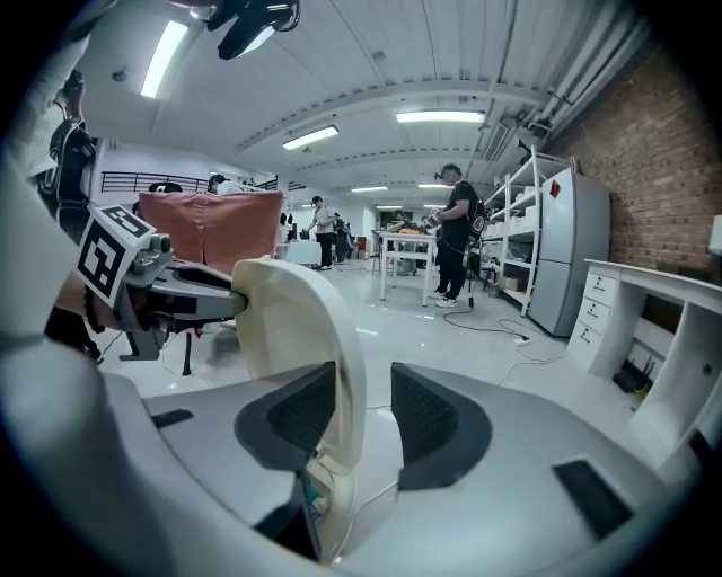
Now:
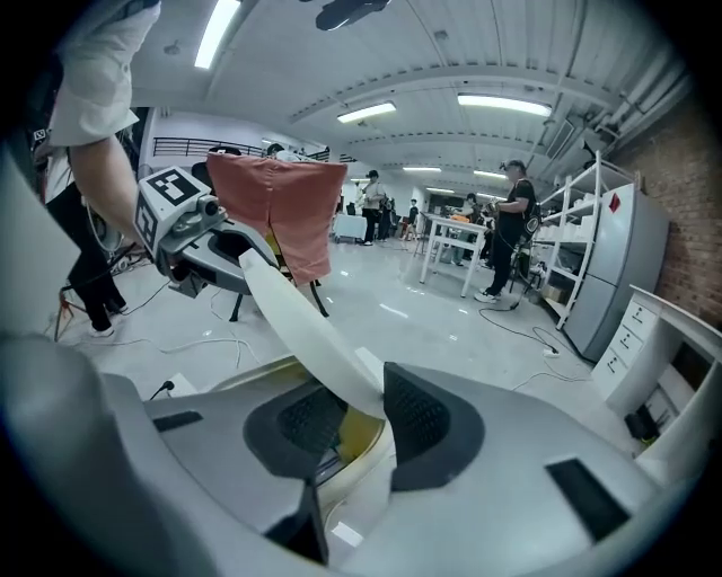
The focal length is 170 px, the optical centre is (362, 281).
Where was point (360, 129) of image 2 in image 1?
[305, 155]
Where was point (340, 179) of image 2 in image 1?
[277, 208]
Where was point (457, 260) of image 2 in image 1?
[413, 271]
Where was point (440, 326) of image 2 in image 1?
[407, 341]
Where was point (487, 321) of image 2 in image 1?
[453, 325]
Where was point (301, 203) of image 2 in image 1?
[238, 237]
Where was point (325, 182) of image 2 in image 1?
[261, 212]
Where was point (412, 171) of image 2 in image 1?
[360, 192]
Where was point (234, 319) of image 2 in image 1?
[186, 372]
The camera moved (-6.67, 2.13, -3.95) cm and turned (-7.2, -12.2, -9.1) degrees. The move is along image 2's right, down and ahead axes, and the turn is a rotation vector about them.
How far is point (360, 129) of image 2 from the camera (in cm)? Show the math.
Same point in image 1: (305, 155)
Lens distortion: too large to triangulate
Estimated depth: about 349.3 cm
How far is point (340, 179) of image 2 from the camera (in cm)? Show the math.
Same point in image 1: (277, 208)
Lens distortion: too large to triangulate
Estimated depth: about 74.3 cm
